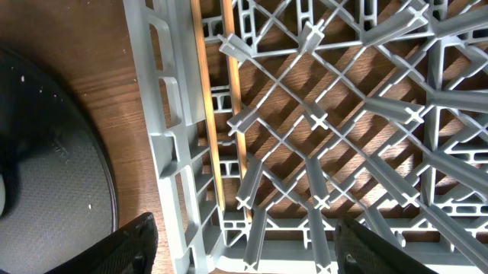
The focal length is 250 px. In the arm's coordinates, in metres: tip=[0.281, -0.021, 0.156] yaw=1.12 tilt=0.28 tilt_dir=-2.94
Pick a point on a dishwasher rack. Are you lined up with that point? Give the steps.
Dishwasher rack: pixel (320, 121)
Going straight down, the gripper lands at: (270, 138)
Error right in the picture ≈ 0.036 m
Error up in the picture ≈ 0.032 m
Picture right, in the arm's axes = (cos(yaw), sin(yaw)) = (cos(1.12), sin(1.12)) = (0.436, 0.900)
Picture up, in the arm's axes = (-sin(yaw), cos(yaw)) = (-0.900, 0.436)
Move = error right · picture right + error up · picture up = 0.036 · (0.436, 0.900) + 0.032 · (-0.900, 0.436) = (-0.013, 0.046) m
New position = tip + move = (0.281, -0.021) + (-0.013, 0.046) = (0.268, 0.025) m
Length of the move = √((-0.013)² + 0.046²) = 0.048 m
Lined up (within 0.02 m)? 0.048 ≥ 0.02, so no
